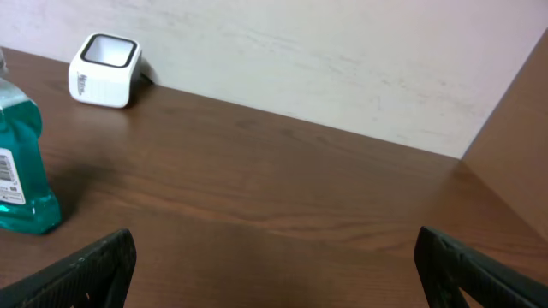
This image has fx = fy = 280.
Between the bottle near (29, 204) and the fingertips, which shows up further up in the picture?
the bottle near (29, 204)
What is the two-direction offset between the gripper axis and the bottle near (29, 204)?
left 19.7 centimetres and down 6.0 centimetres
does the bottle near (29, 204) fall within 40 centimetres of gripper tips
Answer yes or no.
yes
